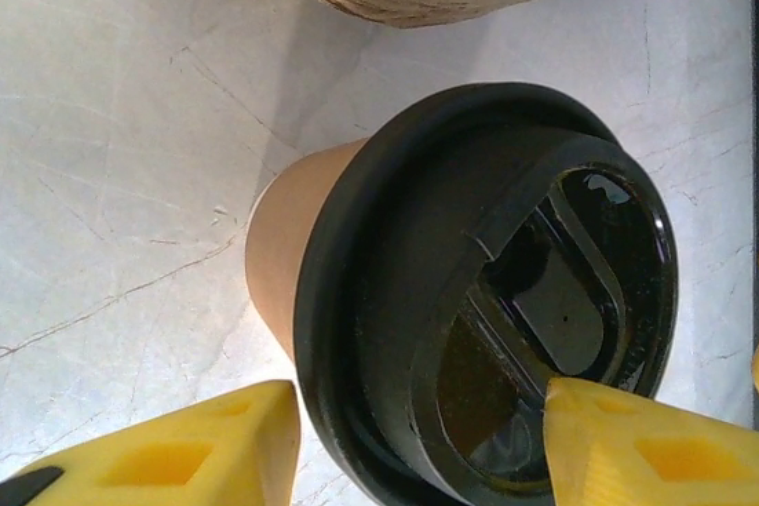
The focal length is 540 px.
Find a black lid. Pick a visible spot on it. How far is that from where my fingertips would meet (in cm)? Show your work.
Where the fingertips would meet: pixel (421, 408), depth ≈ 9.3 cm
Black lid: pixel (489, 255), depth ≈ 8.4 cm
Ahead = object depth - fingertip depth = 8.4 - 9.3 = -0.9 cm
Right of the fingertips ≈ 1.1 cm
Down from the fingertips ≈ -2.7 cm
Distance = √(ahead² + right² + down²) = √((-0.9)² + 1.1² + (-2.7)²) = 3.1 cm
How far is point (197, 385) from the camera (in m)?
0.165
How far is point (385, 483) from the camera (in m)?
0.097
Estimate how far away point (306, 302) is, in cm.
9.3
